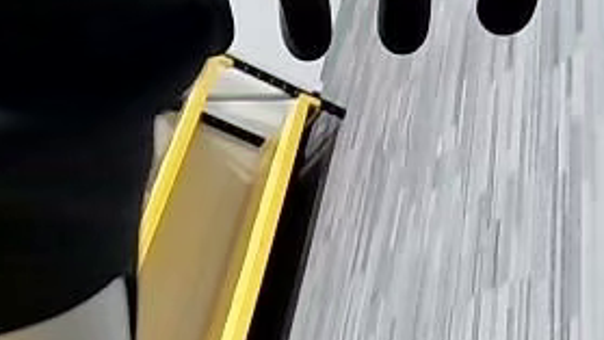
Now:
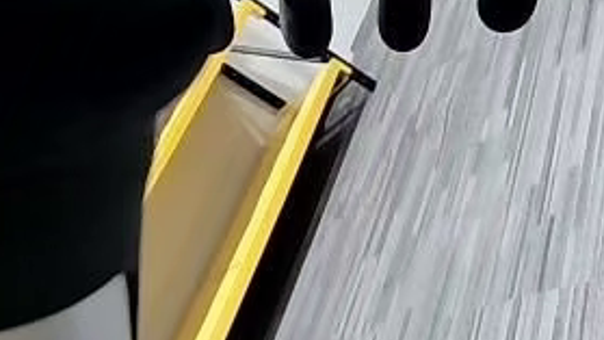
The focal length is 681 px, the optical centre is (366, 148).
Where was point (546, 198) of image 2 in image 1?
[492, 204]
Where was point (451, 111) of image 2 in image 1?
[410, 132]
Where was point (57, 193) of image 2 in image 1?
on the gripper
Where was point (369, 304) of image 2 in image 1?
[360, 318]
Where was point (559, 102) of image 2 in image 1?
[496, 117]
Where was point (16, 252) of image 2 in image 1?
on the gripper
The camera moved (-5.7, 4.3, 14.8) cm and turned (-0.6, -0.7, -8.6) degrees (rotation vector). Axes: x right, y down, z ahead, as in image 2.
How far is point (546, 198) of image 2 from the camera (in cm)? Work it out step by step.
Same point in image 1: (492, 204)
Lens distortion: small
Corrected for the turn = (492, 204) rotated by (0.6, 0.7, 8.6) degrees = (491, 216)
Disparity in x = 491 − 546 = -55 px
Pixels from centre = 491 − 366 = 125 px
Depth = (focal length × move right − pixels from centre × move ahead) ÷ disparity = (681 × (-5.7) − 125 × 14.8) ÷ (-55) = (-3881.7 − 1850) ÷ (-55) = -5731.7 ÷ (-55) = 104.2 cm
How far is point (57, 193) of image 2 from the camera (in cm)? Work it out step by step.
Same point in image 1: it moves with the camera, so can't triangulate
Depth by eye ≈ 6.6 cm
